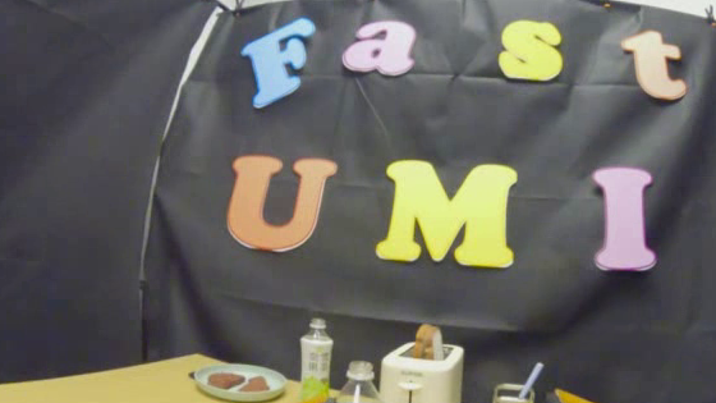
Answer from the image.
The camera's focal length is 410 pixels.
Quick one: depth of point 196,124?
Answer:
128.4 cm
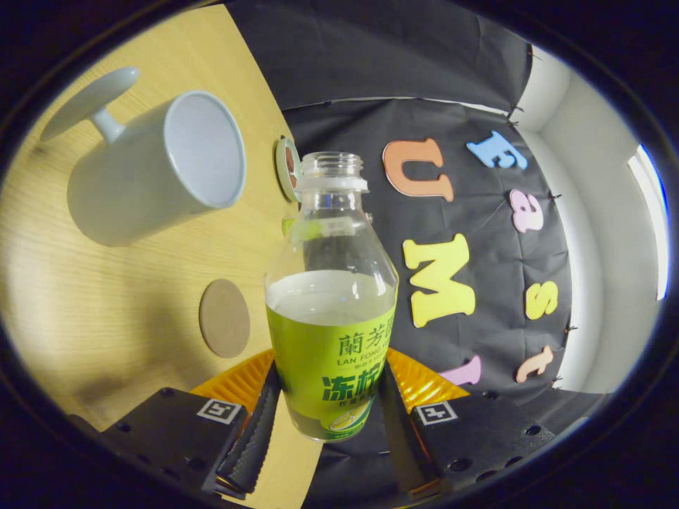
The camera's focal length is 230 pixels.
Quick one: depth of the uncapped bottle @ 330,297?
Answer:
8.6 cm
